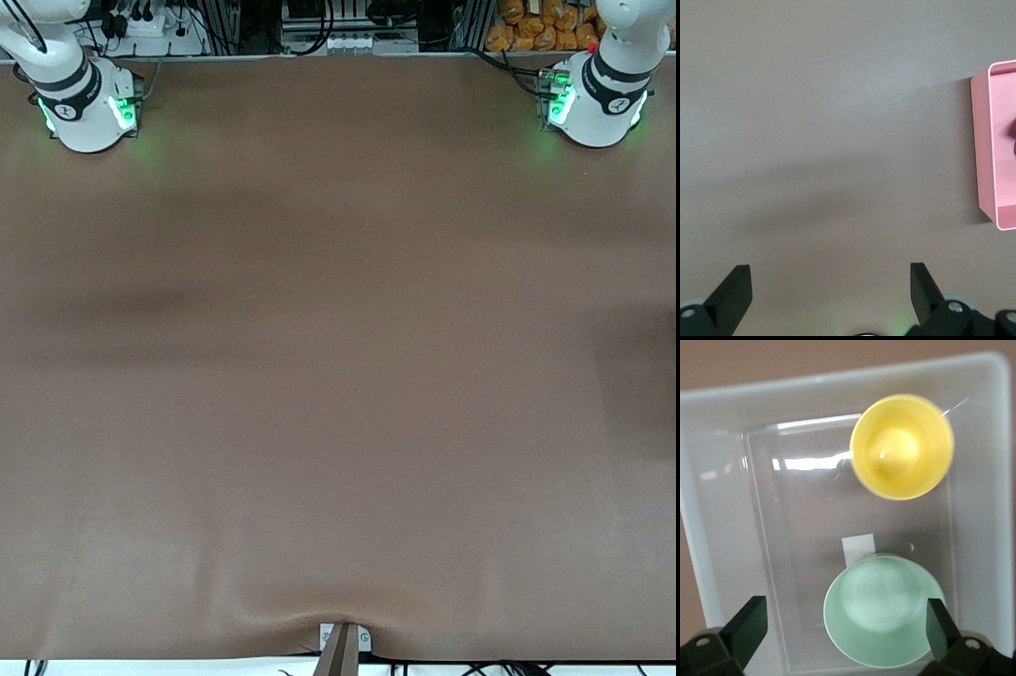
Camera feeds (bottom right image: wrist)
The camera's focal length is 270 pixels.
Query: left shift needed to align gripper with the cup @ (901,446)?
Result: no
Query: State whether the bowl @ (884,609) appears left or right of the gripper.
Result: right
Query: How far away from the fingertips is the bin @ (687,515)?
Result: 14.2 cm
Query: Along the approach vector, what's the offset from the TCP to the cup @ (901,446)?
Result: 13.2 cm
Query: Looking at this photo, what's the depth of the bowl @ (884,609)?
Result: 31.4 cm
